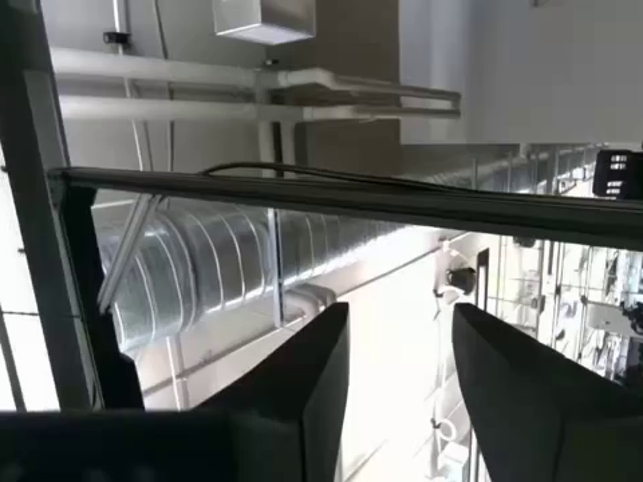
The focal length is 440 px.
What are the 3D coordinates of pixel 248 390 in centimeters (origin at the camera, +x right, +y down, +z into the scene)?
(-1.1, 2.2, 6.5)

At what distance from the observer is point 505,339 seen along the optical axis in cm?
7.9

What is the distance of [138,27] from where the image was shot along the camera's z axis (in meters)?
1.570

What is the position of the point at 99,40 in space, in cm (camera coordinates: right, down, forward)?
(-72.4, -65.9, 149.8)

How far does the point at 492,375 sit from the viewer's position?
77 millimetres

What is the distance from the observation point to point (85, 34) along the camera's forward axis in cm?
146.5

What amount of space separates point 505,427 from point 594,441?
2.5 centimetres

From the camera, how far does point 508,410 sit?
0.234 ft

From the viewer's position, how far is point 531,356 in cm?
7.1

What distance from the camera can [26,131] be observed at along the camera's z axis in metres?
0.485

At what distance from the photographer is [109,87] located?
4.786ft

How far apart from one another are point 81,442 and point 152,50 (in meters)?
1.815

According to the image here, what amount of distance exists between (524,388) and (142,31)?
1.817 meters

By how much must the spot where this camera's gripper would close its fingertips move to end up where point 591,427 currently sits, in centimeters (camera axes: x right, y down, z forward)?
(1.2, 0.3, -5.9)

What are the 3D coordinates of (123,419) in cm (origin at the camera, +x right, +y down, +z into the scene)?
(-1.6, 1.5, 3.7)

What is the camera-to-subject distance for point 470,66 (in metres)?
2.376

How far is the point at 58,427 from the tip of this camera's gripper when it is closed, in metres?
0.082

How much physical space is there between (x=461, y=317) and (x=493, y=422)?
24 mm
